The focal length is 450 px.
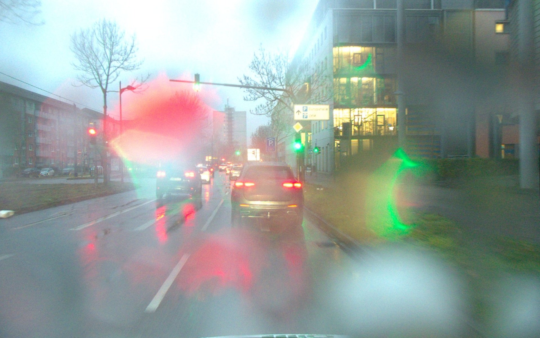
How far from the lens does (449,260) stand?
6.15 meters

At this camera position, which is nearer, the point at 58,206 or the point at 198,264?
the point at 198,264

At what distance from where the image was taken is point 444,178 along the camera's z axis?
29481 millimetres

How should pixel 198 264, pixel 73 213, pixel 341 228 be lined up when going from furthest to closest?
pixel 73 213 > pixel 341 228 > pixel 198 264

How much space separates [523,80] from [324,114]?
31.8 ft

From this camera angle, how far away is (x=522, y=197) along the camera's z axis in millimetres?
16362

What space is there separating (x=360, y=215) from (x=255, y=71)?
17.0m

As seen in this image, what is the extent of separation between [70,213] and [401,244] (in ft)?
35.5

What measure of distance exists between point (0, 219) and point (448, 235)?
38.1 ft

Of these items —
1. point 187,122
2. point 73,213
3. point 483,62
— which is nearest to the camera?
point 73,213

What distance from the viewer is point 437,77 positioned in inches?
2124

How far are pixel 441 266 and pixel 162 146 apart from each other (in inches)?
620

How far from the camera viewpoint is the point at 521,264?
18.4 feet

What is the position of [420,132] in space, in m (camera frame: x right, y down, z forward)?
(17.35, -3.79, 53.82)

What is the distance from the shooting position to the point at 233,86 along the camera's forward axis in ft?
81.1

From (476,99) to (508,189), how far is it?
1493 inches

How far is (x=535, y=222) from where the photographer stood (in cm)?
1061

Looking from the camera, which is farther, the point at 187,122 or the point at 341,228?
the point at 187,122

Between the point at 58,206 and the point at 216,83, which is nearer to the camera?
the point at 58,206

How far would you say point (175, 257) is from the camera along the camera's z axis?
7577 mm

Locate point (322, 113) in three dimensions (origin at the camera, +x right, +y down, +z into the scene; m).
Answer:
(2.66, -2.74, 25.05)

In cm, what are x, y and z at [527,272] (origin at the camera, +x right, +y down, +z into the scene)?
(293, 117, 525)

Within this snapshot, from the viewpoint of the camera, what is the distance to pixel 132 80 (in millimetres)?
27021
